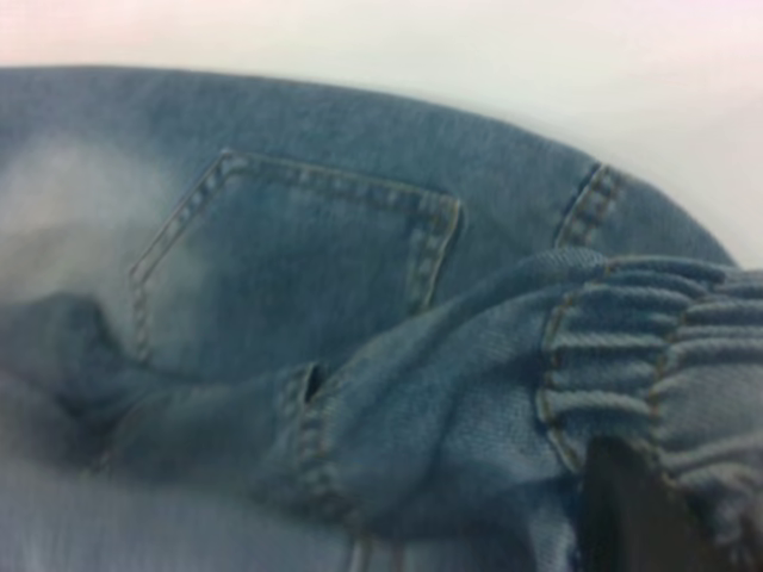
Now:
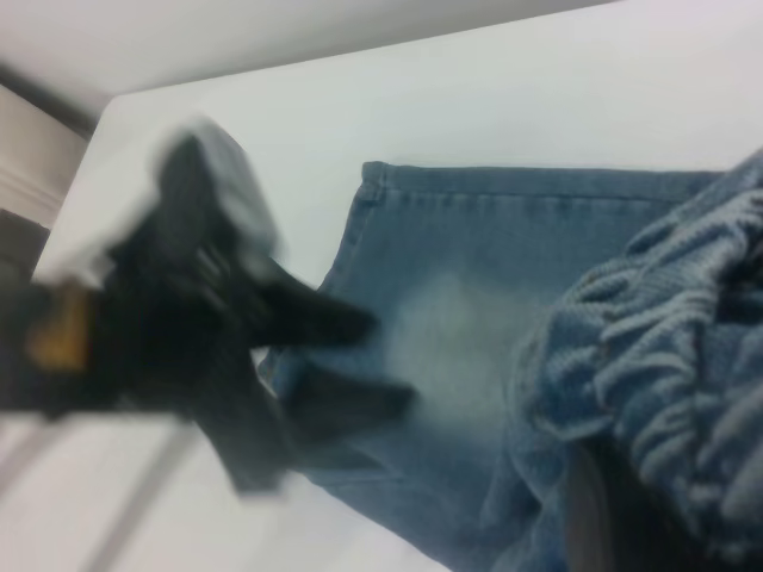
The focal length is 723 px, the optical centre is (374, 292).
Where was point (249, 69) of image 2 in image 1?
out of view
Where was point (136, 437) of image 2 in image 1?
out of view
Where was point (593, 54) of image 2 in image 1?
out of view
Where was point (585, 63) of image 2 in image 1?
out of view
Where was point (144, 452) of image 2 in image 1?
out of view
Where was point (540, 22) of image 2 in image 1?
out of view
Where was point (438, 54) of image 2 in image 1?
out of view
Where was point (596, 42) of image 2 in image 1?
out of view
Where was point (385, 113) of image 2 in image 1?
out of view
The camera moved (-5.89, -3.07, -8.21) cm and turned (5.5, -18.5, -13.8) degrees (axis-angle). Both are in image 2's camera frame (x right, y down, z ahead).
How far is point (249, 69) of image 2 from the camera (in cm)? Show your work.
Same point in image 1: out of view, so can't triangulate
Estimated depth ≈ 79.6 cm
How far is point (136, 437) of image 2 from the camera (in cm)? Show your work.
Same point in image 1: out of view, so can't triangulate
Estimated depth ≈ 65.8 cm
